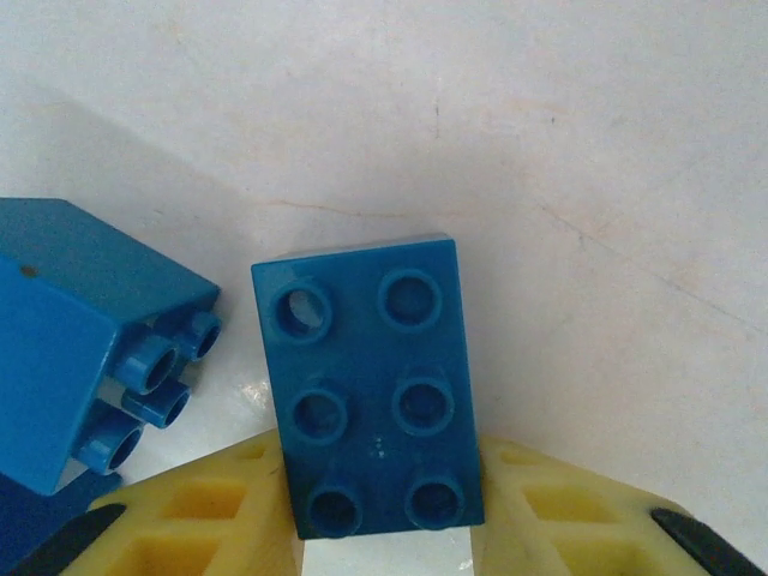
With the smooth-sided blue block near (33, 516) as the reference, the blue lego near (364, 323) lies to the right in the picture.
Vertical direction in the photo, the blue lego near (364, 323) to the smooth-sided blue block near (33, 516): down.
